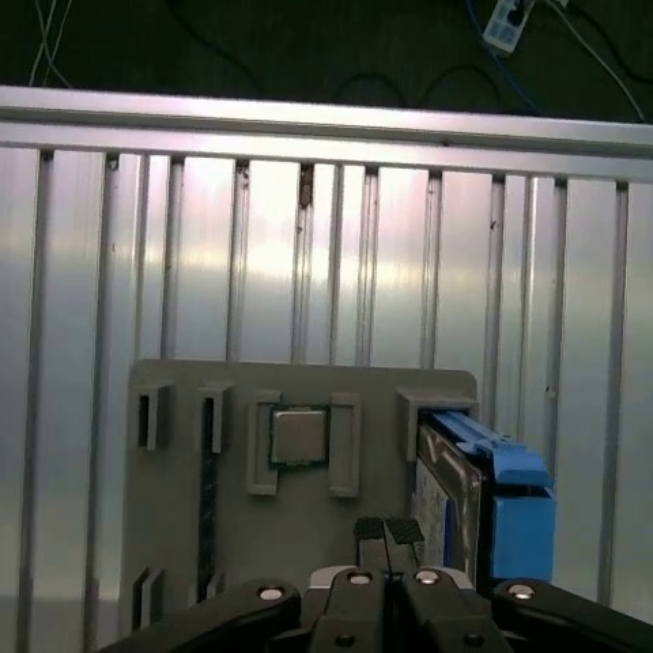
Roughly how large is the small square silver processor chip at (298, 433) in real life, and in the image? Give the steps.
Physical size ≈ 3.3 cm
Edges: (298, 407), (298, 464)
Apparent size = 464 - 407 = 57 px
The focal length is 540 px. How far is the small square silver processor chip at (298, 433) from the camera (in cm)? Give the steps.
Distance from the camera = focal length · physical size / apparent size = 540 · 3.3 / 57 = 31.3 cm
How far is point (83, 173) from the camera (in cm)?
32.7
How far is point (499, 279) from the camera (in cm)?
34.0
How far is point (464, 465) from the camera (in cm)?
19.6
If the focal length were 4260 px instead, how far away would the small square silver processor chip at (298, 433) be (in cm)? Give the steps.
Distance from the camera = focal length · physical size / apparent size = 4260 · 3.3 / 57 = 246.6 cm
